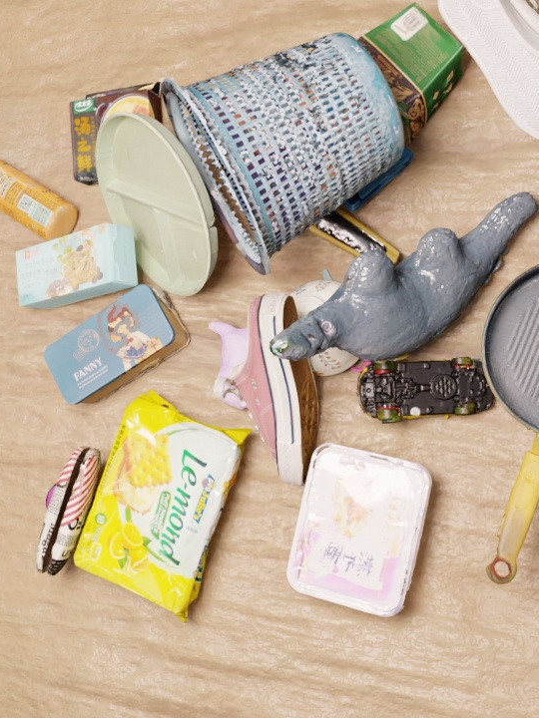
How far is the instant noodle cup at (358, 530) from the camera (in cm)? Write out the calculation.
Opposite edges: (377, 453), (342, 606)
Actual size ≈ 17.8 cm
Size in the image = √((377 − 342)² + (606 − 453)²) = 157 px
Focal length ≈ 920 px
Depth = focal length × actual size / size in the image = 920 × 17.8 / 157 = 104.3 cm
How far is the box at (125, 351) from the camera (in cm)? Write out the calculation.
Opposite edges: (56, 384), (173, 306)
Actual size ≈ 17.7 cm
Size in the image = √((173 − 56)² + (384 − 306)²) = 141 px
Depth = focal length × actual size / size in the image = 920 × 17.7 / 141 = 115.5 cm
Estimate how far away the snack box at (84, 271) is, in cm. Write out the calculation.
Opposite edges: (17, 282), (135, 250)
Actual size ≈ 15.5 cm
Size in the image = √((135 − 17)² + (282 − 250)²) = 122 px
Depth = focal length × actual size / size in the image = 920 × 15.5 / 122 = 116.9 cm
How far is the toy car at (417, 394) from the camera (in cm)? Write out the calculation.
Opposite edges: (357, 394), (486, 380)
Actual size ≈ 14.5 cm
Size in the image = √((486 − 357)² + (394 − 380)²) = 130 px
Depth = focal length × actual size / size in the image = 920 × 14.5 / 130 = 102.6 cm
